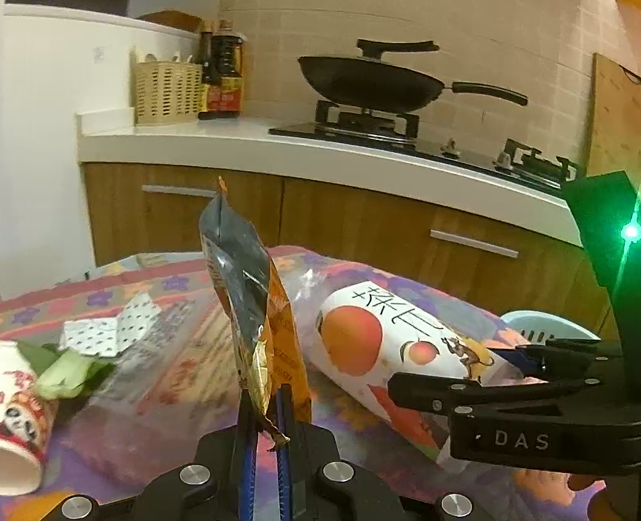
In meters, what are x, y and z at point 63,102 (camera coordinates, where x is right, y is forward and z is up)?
(-0.438, 0.519, 0.301)

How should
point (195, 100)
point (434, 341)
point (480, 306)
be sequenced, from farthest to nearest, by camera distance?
point (195, 100) > point (480, 306) > point (434, 341)

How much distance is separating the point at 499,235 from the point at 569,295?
0.572 feet

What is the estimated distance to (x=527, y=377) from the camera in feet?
0.643

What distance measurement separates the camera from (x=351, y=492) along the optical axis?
6.5 centimetres

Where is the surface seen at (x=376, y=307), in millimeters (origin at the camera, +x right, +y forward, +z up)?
(34, 225, -28)

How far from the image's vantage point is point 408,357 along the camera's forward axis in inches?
7.67

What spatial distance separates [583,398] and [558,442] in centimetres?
2.0

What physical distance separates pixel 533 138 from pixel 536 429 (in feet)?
3.676

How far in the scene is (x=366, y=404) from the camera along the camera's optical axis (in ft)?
0.712

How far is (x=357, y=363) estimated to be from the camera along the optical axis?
21.5 centimetres

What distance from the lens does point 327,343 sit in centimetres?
23.1

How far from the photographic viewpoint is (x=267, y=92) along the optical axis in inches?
41.93

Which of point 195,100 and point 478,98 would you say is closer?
point 195,100

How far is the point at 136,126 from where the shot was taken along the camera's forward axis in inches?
28.18

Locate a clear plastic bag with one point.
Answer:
[158, 380]

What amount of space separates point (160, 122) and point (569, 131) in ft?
3.665

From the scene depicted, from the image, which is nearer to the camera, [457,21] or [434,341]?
[434,341]
